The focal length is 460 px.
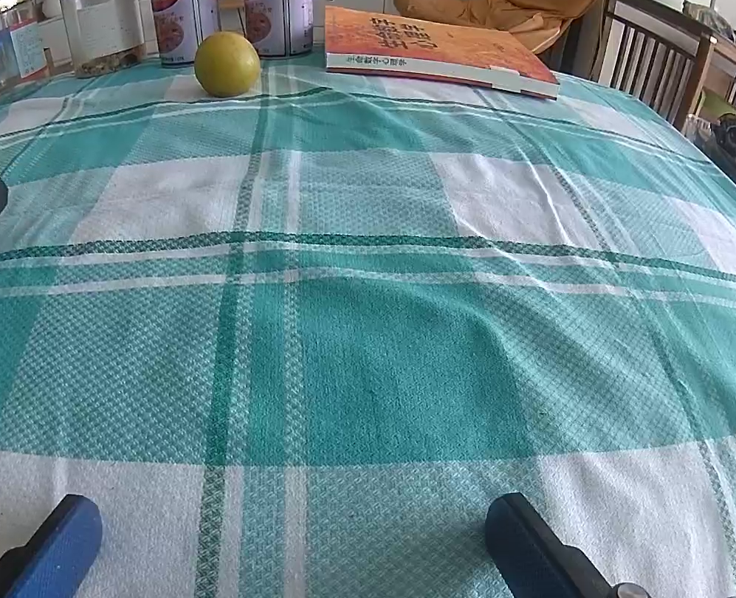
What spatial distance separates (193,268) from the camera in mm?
167

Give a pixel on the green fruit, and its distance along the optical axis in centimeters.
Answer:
(227, 64), 28.5 centimeters

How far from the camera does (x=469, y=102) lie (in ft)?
1.070

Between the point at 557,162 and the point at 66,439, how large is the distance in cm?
29.5

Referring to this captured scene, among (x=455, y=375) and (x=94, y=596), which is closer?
(x=94, y=596)

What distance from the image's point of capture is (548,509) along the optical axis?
0.113 metres

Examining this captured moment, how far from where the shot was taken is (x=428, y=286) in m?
0.171

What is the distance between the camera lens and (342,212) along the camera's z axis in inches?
7.80

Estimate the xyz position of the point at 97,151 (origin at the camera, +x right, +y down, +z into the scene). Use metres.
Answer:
(-0.165, -0.100, 0.241)

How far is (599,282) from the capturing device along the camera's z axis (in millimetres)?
187

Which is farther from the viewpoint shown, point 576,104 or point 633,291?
point 576,104

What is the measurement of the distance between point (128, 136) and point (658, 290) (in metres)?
0.318

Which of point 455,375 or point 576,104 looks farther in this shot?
point 576,104

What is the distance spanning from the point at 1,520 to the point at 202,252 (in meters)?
0.125

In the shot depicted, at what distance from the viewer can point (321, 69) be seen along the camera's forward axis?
1.161ft

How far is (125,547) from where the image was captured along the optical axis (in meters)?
0.092

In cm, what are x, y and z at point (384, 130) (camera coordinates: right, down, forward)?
(1.2, -10.2, 26.3)

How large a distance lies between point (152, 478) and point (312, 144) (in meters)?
0.196
